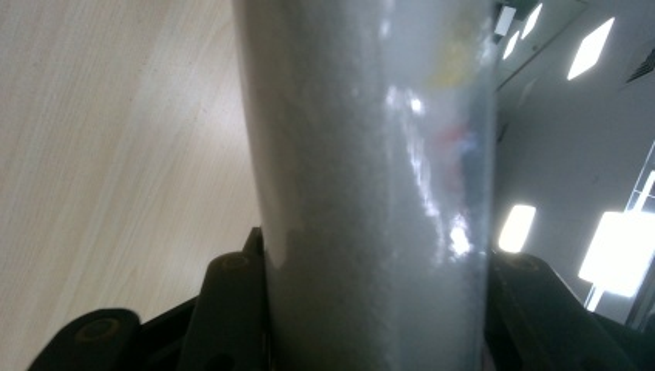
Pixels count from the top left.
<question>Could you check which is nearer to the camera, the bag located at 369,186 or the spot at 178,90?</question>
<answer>the bag located at 369,186</answer>
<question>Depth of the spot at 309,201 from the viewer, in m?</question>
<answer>0.061 meters</answer>
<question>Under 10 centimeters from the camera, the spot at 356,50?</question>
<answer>yes</answer>
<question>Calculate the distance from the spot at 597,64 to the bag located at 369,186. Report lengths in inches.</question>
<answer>129.3 inches</answer>
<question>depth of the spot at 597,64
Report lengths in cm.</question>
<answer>249.1 centimeters</answer>
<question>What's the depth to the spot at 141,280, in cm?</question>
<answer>28.7 centimeters</answer>
